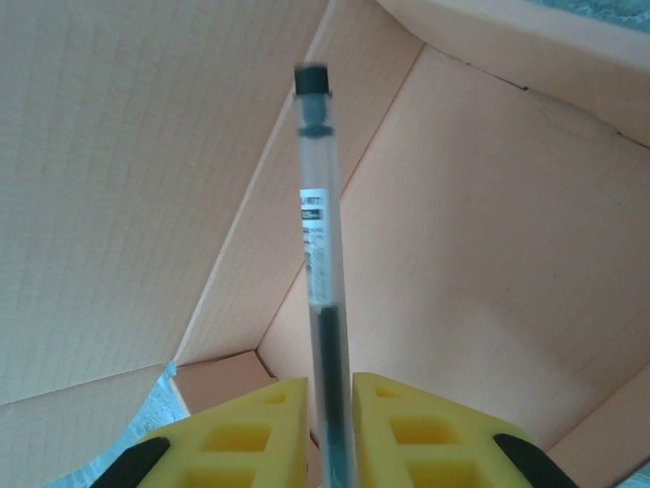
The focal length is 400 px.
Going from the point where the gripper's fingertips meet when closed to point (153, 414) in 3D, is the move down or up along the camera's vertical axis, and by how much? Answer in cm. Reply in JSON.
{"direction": "down", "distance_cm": 7.2}

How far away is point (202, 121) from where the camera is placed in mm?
96

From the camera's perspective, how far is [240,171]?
0.370 feet

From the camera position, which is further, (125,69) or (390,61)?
(390,61)

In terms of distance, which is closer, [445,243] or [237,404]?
[237,404]

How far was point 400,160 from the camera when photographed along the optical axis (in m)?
0.14

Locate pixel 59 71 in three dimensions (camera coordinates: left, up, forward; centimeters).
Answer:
(4.9, 3.2, 7.2)

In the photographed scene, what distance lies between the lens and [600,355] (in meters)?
0.10

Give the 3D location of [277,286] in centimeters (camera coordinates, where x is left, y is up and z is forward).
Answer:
(2.0, -1.7, 16.1)

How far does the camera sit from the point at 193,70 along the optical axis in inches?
3.44

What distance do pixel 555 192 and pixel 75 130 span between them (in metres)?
0.11

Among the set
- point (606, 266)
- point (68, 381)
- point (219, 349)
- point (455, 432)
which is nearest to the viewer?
point (455, 432)

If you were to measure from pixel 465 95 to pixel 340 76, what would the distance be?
3.9 cm

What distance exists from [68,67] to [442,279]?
10.8 centimetres

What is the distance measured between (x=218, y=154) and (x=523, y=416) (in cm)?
10.9

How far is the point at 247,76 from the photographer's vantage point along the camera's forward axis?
96 millimetres

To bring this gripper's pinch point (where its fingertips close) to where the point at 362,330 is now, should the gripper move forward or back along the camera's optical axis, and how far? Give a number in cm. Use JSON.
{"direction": "forward", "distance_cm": 5.1}

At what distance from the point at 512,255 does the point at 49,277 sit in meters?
0.12

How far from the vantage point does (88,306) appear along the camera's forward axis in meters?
0.11

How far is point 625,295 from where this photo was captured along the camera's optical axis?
3.70 inches

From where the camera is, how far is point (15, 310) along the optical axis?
95 millimetres

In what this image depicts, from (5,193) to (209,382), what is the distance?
102 mm

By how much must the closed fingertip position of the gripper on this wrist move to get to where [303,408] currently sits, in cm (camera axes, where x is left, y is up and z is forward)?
(0.6, 0.2, -1.3)

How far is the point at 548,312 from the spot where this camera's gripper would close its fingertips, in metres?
0.06

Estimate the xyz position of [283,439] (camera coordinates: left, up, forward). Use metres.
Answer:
(0.007, -0.032, 0.064)

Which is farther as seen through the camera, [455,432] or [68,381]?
[68,381]

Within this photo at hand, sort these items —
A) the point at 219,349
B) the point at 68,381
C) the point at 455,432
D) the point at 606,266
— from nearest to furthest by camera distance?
the point at 455,432 < the point at 606,266 < the point at 68,381 < the point at 219,349
